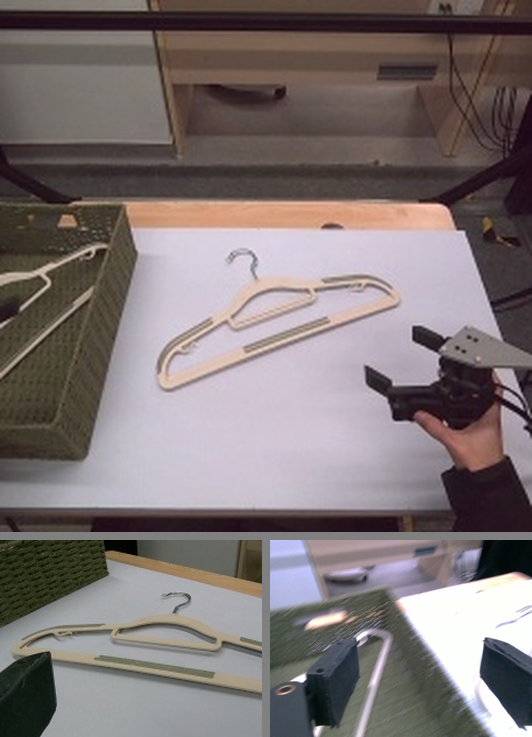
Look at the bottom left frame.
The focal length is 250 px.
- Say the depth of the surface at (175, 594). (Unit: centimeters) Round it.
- approximately 46 cm
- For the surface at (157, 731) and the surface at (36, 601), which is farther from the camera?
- the surface at (36, 601)
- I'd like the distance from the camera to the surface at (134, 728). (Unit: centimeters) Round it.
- approximately 25 cm
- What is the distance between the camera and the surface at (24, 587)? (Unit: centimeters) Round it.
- approximately 45 cm
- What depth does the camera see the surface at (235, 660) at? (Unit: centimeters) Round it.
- approximately 31 cm
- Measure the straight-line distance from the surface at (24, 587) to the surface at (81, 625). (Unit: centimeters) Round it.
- approximately 13 cm
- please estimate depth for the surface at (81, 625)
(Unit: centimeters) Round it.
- approximately 41 cm
